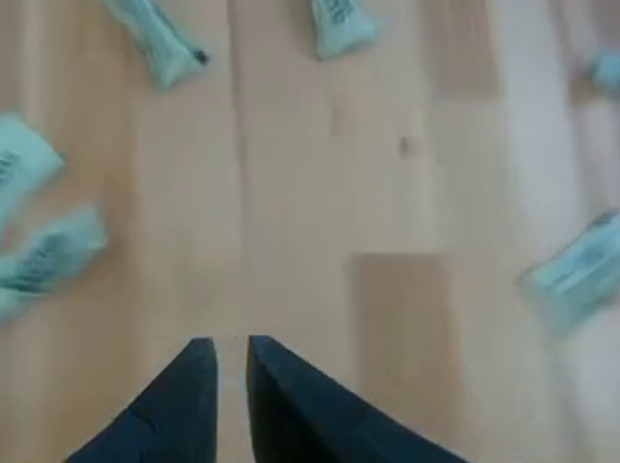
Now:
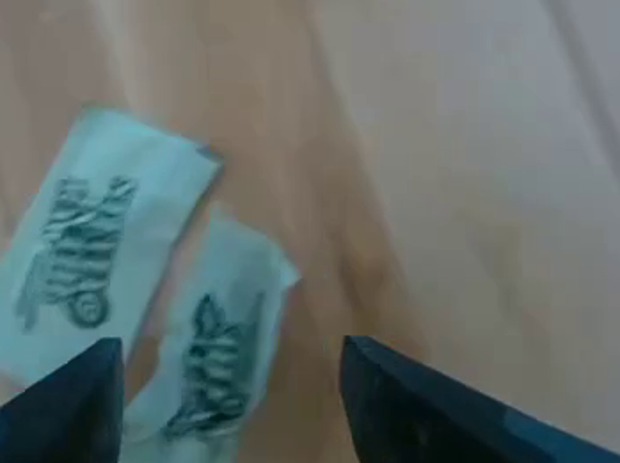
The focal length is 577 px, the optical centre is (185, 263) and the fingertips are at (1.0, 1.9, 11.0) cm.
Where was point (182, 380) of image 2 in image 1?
[22, 263]
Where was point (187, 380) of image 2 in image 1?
[25, 264]
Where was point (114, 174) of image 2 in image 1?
[9, 151]
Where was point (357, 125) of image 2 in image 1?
[139, 167]
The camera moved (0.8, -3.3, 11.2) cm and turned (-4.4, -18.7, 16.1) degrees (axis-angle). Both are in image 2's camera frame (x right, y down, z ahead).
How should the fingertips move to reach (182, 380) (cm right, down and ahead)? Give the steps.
Same point in image 1: (22, 263)
Lens distortion: small
Without the rotation = (22, 263) rotated by (4.4, 18.7, -16.1) degrees = (212, 237)
Shift in y = 237 - 380 = -143 px
Pixels from centre = 237 - 263 = -26 px
Depth = (focal length × move down - pixels from centre × move ahead) / shift = (577 × (-3.3) - (-26) × 11.2) / (-143) = (-1904.1 - (-291.2)) / (-143) = -1612.9 / (-143) = 11.3 cm
Right of the camera = (x - centre x) × depth / focal length = (182 - 185) × 11.3 / 577 = -0.1 cm
Down from the camera = (y - centre y) × depth / focal length = (380 - 263) × 11.3 / 577 = 2.3 cm
From the fingertips = (right, down, depth) - fingertips = (-0.1, 2.3, 11.3) - (1.0, 1.9, 11.0) = (-1.1, 0.4, 0.3) cm
Between the fingers? yes
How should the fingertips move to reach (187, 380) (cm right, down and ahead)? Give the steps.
Same point in image 1: (25, 264)
Lens distortion: small
Without the rotation = (25, 264) rotated by (4.4, 18.7, -16.1) degrees = (215, 237)
Shift in y = 237 - 380 = -143 px
Pixels from centre = 237 - 263 = -26 px
Depth = (focal length × move down - pixels from centre × move ahead) / shift = (577 × (-3.3) - (-26) × 11.2) / (-143) = (-1904.1 - (-291.2)) / (-143) = -1612.9 / (-143) = 11.3 cm
Right of the camera = (x - centre x) × depth / focal length = (187 - 185) × 11.3 / 577 = 0.0 cm
Down from the camera = (y - centre y) × depth / focal length = (380 - 263) × 11.3 / 577 = 2.3 cm
From the fingertips = (right, down, depth) - fingertips = (0.0, 2.3, 11.3) - (1.0, 1.9, 11.0) = (-1.0, 0.4, 0.3) cm
Between the fingers? yes
